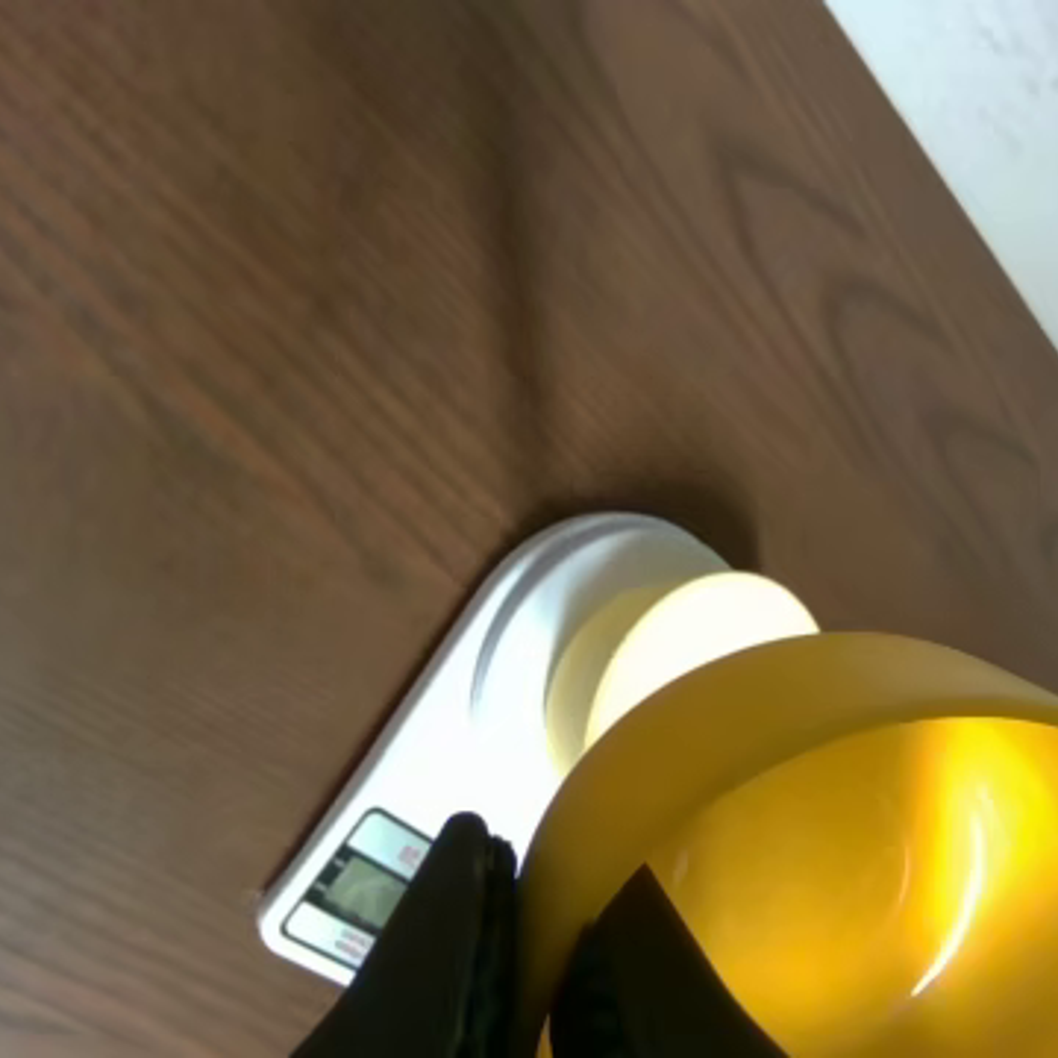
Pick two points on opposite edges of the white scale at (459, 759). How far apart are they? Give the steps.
Real span ≈ 21.1 cm
Edges: (321, 974), (647, 517)
Span in pixels = √((647 - 321)² + (974 - 517)²) = 561 px
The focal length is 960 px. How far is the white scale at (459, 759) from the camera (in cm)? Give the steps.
Depth = focal length × real span / span in pixels = 960 × 21.1 / 561 = 36.1 cm
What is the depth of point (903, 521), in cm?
51.5
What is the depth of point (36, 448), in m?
0.29
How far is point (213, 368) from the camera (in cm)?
32.0
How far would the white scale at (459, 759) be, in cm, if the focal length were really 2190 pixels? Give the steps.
Depth = focal length × real span / span in pixels = 2190 × 21.1 / 561 = 82.4 cm
